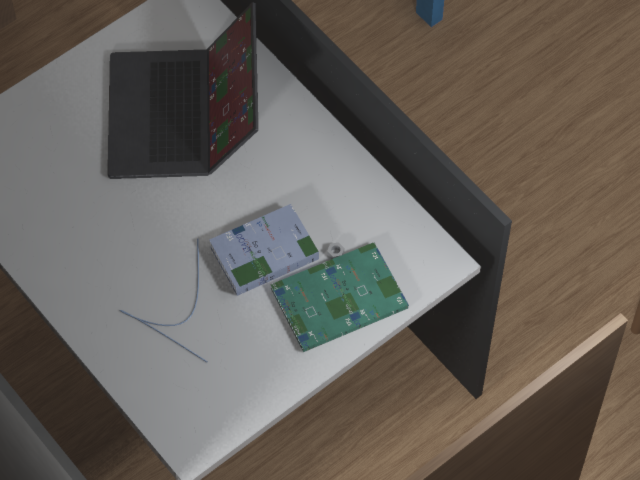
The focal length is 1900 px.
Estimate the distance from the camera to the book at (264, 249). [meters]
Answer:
4.01
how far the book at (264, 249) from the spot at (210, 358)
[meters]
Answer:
0.27
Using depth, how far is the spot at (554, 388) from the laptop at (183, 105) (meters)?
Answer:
1.12
